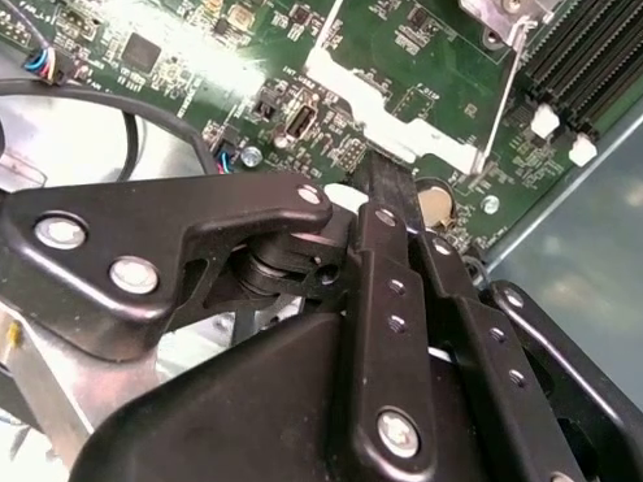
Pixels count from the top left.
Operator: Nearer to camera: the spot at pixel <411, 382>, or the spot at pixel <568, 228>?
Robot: the spot at pixel <411, 382>
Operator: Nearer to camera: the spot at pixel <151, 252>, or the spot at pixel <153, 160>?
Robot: the spot at pixel <151, 252>
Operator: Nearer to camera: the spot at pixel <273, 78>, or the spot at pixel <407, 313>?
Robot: the spot at pixel <407, 313>
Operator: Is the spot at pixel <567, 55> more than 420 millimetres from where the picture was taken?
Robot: no
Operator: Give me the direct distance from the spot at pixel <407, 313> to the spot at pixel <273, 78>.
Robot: 125 millimetres
